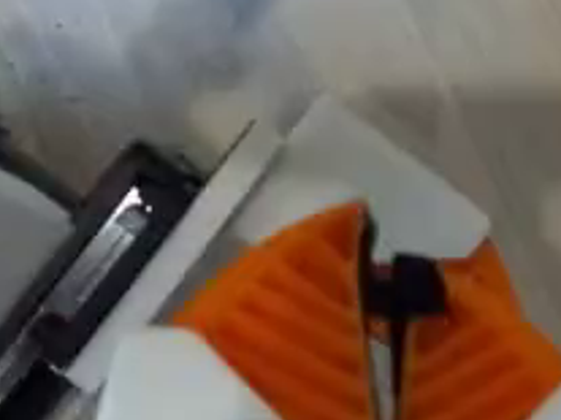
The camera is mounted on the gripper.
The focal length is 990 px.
- estimated depth of the point at (424,277): 179 millimeters
- farther object (the point at (74,334) | the point at (556,136)): the point at (556,136)
- depth order the point at (264,177) vs the point at (193,74) - farther: the point at (193,74)
- closer one (the point at (283,307), the point at (483,6)): the point at (283,307)
- range the point at (424,277) to the point at (556,136): 233 millimeters
